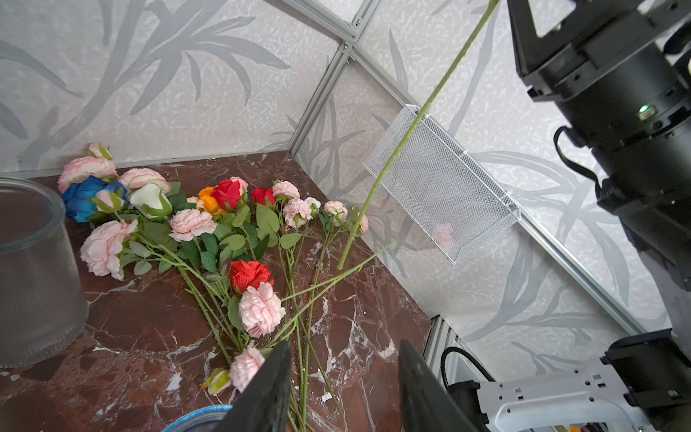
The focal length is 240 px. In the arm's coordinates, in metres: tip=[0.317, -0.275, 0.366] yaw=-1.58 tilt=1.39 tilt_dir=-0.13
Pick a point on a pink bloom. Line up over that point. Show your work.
Pink bloom: at (99, 251)
Where the gripper would land: below the picture
Gap right in the picture ≈ -0.192 m
Gap up in the picture ≈ 0.181 m
Picture right, in the arm's axes = (cos(yaw), sin(yaw)) = (cos(-1.58), sin(-1.58)) = (-0.009, -1.000)
Picture up, in the arm's axes = (-sin(yaw), cos(yaw)) = (1.000, -0.009)
Move = gap right × picture right + gap up × picture up = -0.192 × (-0.009, -1.000) + 0.181 × (1.000, -0.009) = (0.183, 0.190) m
New position = tip + move = (0.317, -0.275) + (0.183, 0.190) = (0.500, -0.085) m
Length of the move = √(0.183² + 0.190²) = 0.264 m
Lined up before the move (within 0.02 m)? 0.264 ≥ 0.02, so no
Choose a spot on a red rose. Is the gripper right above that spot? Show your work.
Red rose: at (248, 273)
Where the gripper would land: below the picture
Gap right in the picture ≈ -0.005 m
Gap up in the picture ≈ 0.229 m
Picture right, in the arm's axes = (cos(yaw), sin(yaw)) = (cos(-1.58), sin(-1.58)) = (-0.009, -1.000)
Picture up, in the arm's axes = (-sin(yaw), cos(yaw)) = (1.000, -0.009)
Move = gap right × picture right + gap up × picture up = -0.005 × (-0.009, -1.000) + 0.229 × (1.000, -0.009) = (0.229, 0.003) m
New position = tip + move = (0.317, -0.275) + (0.229, 0.003) = (0.546, -0.272) m
Length of the move = √(0.229² + 0.003²) = 0.229 m
Lined up (within 0.02 m)? 0.229 ≥ 0.02, so no
